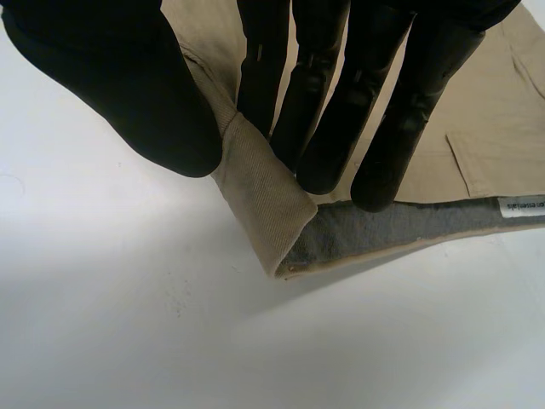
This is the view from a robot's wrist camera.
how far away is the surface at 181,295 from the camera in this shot 214 millimeters
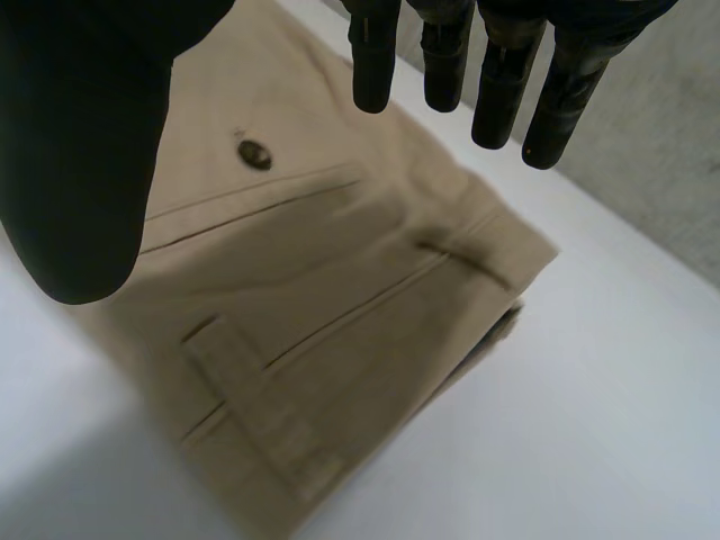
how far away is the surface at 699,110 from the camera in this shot 499 millimeters
